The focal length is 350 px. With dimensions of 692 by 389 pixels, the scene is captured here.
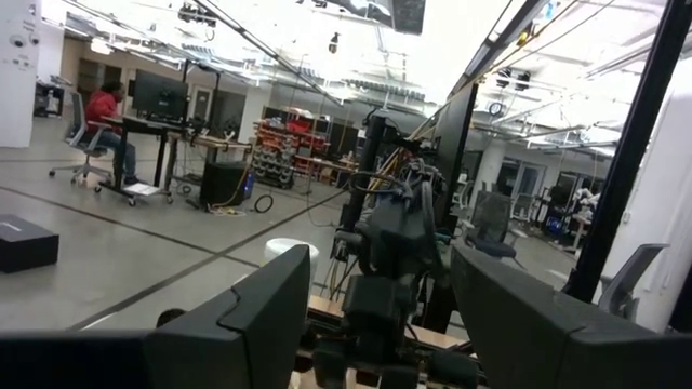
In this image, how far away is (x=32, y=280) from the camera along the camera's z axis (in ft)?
6.060

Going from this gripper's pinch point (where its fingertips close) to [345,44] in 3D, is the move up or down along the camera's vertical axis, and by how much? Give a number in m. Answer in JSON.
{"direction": "up", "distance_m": 1.950}

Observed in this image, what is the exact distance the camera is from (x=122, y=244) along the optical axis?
239.2cm

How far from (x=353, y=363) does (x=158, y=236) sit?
2.753 metres

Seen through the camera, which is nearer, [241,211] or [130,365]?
[130,365]

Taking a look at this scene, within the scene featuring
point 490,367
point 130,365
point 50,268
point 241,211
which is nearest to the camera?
point 130,365

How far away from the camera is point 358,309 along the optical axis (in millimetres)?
268

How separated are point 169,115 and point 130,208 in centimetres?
120.8

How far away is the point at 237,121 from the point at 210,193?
49.33 inches

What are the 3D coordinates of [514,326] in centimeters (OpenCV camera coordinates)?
(3.5, 2.7, 7.3)

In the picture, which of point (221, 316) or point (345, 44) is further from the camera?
point (345, 44)

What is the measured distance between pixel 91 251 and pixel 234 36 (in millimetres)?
3282

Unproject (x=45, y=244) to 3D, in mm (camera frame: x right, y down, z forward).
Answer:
(-1797, 283, 2051)

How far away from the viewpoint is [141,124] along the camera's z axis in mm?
3485

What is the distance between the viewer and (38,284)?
183.0 centimetres

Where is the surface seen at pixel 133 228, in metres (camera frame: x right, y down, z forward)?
(-1.640, 0.239, 2.643)

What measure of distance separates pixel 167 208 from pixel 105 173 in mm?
1033

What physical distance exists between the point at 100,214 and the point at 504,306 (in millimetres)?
3324

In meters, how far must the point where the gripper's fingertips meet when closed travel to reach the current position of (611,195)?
0.619

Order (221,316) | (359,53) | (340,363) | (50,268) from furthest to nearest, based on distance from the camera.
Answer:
(359,53)
(50,268)
(340,363)
(221,316)

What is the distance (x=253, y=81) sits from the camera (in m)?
4.635

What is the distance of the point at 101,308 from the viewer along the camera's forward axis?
1771mm

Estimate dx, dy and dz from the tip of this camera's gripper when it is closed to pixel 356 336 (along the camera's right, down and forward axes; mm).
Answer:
(-4, 91, 166)

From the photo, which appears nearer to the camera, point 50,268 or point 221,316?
point 221,316

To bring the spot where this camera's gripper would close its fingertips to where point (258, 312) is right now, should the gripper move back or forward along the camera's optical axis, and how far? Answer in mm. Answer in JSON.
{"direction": "back", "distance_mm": 45}

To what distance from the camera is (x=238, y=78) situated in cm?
464.6

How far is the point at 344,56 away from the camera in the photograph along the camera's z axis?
14.685 feet
